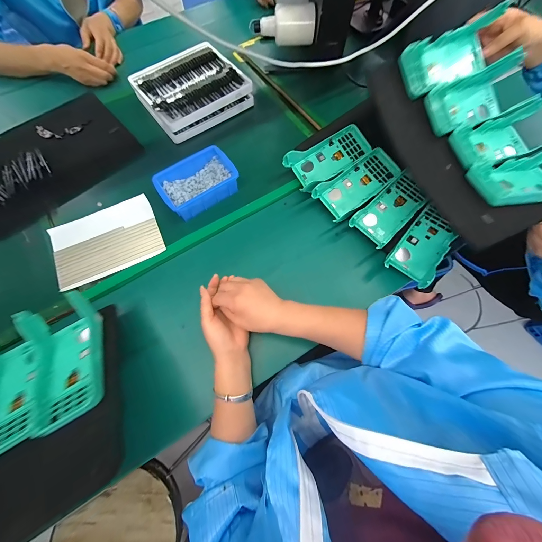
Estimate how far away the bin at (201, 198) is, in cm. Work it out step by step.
Opposite edges: (163, 202), (232, 162)
Real size ≈ 16.2 cm
Size in the image = √((232 - 163)² + (202 - 162)²) = 80 px
Focal length ≈ 240 px
Distance = focal length × real size / size in the image = 240 × 16.2 / 80 = 48.6 cm
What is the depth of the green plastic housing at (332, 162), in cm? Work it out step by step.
Opposite edges: (295, 174), (362, 134)
Real size ≈ 15.9 cm
Size in the image = √((362 - 295)² + (174 - 134)²) = 78 px
Distance = focal length × real size / size in the image = 240 × 15.9 / 78 = 48.9 cm
